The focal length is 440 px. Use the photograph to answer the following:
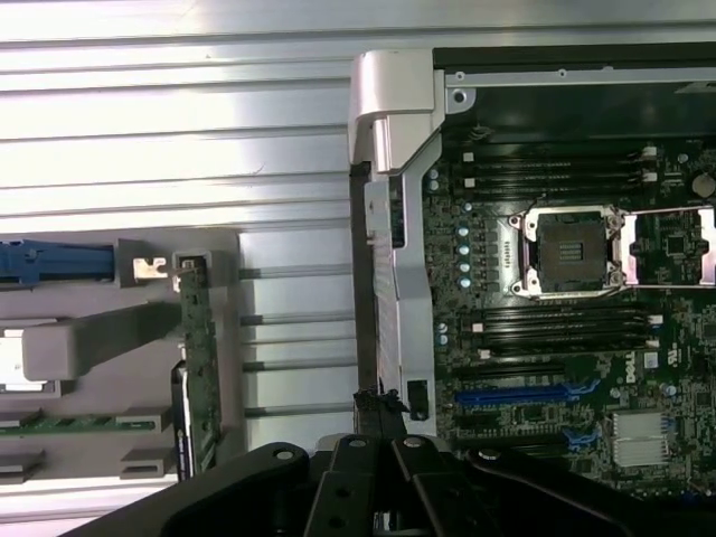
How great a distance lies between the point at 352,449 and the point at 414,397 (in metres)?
0.112

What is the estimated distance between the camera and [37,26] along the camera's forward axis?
36.5 centimetres

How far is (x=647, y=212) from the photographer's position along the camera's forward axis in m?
0.360

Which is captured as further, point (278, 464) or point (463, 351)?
point (463, 351)

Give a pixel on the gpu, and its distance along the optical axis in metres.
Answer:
[198, 358], 0.311 metres

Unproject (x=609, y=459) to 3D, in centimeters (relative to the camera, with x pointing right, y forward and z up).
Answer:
(21.4, 37.0, -15.8)

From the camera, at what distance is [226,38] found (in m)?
0.368

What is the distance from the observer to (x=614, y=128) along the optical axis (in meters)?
0.323

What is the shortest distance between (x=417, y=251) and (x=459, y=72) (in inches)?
3.46

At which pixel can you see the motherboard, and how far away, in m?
(582, 337), 0.364 m

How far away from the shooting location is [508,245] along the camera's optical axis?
36.1 centimetres

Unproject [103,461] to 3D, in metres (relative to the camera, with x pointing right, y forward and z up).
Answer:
(-0.215, 0.369, -0.159)

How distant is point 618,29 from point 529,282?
229 millimetres

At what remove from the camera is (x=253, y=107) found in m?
0.371

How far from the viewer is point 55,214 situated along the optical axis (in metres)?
0.370

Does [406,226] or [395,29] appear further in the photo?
[395,29]

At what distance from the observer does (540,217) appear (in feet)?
1.184

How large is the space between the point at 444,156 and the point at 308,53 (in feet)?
0.476

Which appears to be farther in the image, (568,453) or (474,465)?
(568,453)
